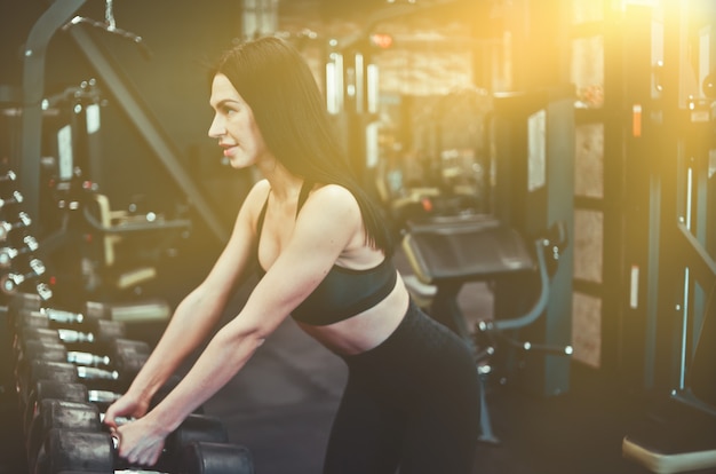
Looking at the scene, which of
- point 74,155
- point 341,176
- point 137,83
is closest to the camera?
point 341,176

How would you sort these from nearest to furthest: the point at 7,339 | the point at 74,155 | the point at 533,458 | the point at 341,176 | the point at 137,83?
1. the point at 341,176
2. the point at 533,458
3. the point at 7,339
4. the point at 74,155
5. the point at 137,83

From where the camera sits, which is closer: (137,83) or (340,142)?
(340,142)

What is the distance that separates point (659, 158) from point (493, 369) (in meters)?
1.17

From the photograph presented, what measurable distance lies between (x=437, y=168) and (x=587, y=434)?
7725 mm

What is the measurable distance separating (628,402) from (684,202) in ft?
2.87

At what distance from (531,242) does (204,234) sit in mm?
5589

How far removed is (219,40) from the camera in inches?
376

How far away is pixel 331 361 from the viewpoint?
169 inches

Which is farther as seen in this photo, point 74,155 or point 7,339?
point 74,155

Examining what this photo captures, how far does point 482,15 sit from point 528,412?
1095 centimetres

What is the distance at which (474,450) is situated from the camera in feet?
5.28

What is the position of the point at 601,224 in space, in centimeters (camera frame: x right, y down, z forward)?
(112, -6, 376)

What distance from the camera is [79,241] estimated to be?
568 centimetres

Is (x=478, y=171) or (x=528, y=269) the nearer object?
(x=528, y=269)

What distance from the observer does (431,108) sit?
38.5ft

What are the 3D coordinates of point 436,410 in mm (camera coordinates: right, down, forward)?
(148, 328, 1542)

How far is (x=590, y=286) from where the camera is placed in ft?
12.6

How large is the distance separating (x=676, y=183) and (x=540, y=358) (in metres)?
0.93

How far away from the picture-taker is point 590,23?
3.67 meters

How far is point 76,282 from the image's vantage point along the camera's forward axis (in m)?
5.70

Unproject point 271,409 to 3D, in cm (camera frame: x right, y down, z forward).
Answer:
(-37, 74, 351)

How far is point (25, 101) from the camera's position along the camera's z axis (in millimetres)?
3988
